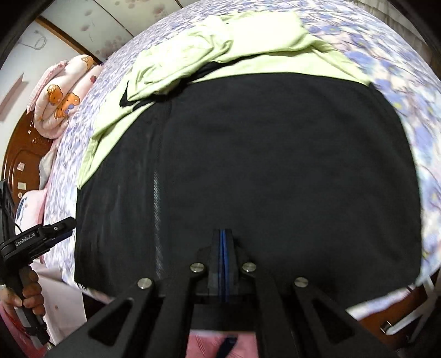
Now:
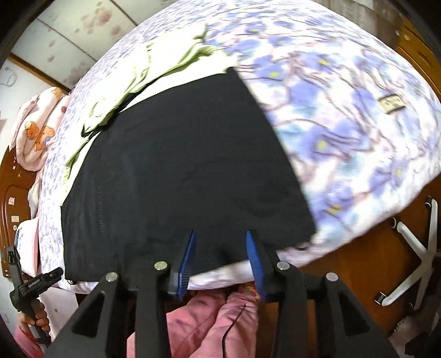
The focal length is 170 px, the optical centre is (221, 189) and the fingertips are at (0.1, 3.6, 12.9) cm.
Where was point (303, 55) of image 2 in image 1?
[415, 95]
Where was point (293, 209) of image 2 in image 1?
[417, 255]
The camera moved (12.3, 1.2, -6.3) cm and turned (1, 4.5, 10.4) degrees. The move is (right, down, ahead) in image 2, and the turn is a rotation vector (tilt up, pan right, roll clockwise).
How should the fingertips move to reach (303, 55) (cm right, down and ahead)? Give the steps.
Same point in image 1: (415, 95)
Lens distortion: too large to triangulate
Depth ≈ 16.3 cm
Right of the camera ≈ 11.7 cm
Down from the camera ≈ -19.2 cm
From the fingertips = (right, down, depth) - fingertips = (11.7, -19.2, 16.3) - (0.1, 3.6, 12.9) = (11.6, -22.8, 3.4) cm
Is that point where the fingertips would close? no
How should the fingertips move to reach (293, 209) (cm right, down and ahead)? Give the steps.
Same point in image 1: (417, 255)
Lens distortion: too large to triangulate
Depth ≈ 14.3 cm
Right of the camera ≈ 6.5 cm
Down from the camera ≈ 1.8 cm
From the fingertips = (right, down, depth) - fingertips = (6.5, 1.8, 14.3) - (0.1, 3.6, 12.9) = (6.4, -1.8, 1.4) cm
Is that point where the fingertips would close? no
